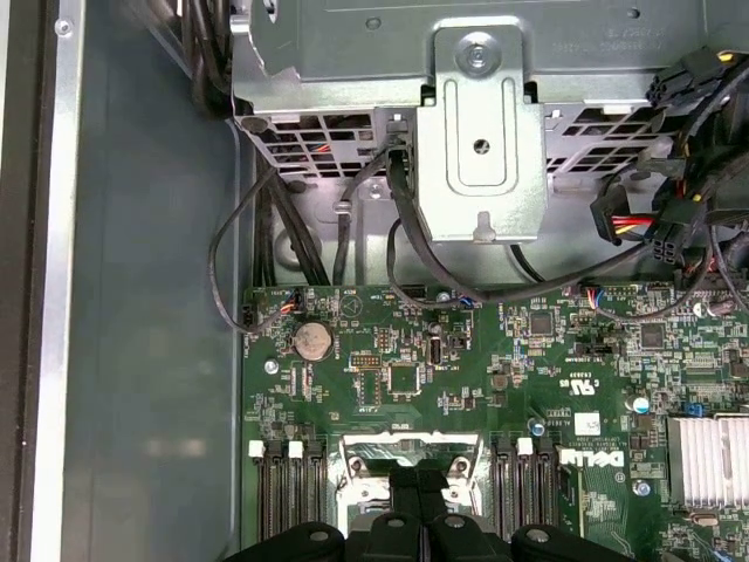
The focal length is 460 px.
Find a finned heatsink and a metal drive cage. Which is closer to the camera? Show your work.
Finned heatsink: pixel (707, 456), depth: about 23.0 cm
Metal drive cage: pixel (480, 129), depth: about 17.5 cm
Depths: 17.5 < 23.0
Answer: metal drive cage
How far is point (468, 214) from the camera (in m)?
0.173
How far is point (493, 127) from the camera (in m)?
0.175
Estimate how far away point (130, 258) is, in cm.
15.3
